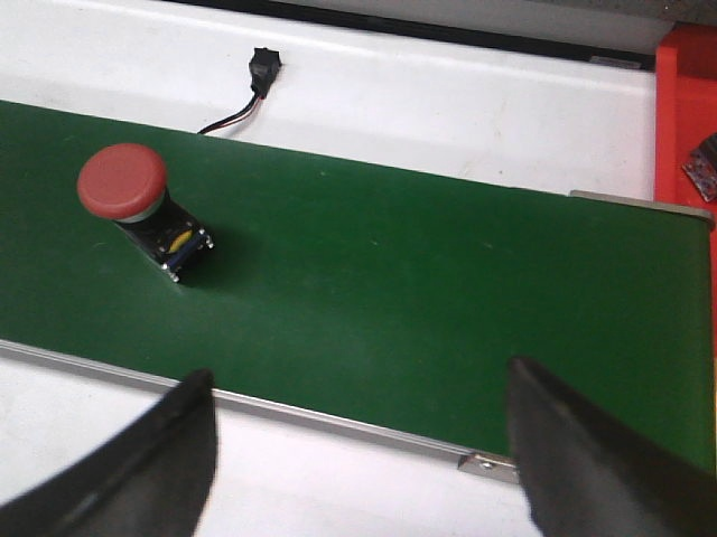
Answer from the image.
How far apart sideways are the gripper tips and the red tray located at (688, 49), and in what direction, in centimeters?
23.9 centimeters to the right, more or less.
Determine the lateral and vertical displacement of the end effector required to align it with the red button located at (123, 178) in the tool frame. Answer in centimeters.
The alignment correction needed for the red button located at (123, 178) in the gripper frame is 9.9 centimeters to the left and 2.0 centimeters up.
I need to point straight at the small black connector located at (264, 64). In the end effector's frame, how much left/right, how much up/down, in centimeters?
The sideways and vertical offset from the gripper's axis to the small black connector located at (264, 64) is 7.7 centimeters to the left and 5.9 centimeters up.
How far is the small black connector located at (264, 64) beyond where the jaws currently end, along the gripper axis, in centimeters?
36.5 centimeters more.
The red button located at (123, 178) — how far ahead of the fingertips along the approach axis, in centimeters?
That'd be 12.7 centimeters.
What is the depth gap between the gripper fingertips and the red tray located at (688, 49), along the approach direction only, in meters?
The red tray located at (688, 49) is 0.338 meters ahead.
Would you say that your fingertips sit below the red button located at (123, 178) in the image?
Yes.
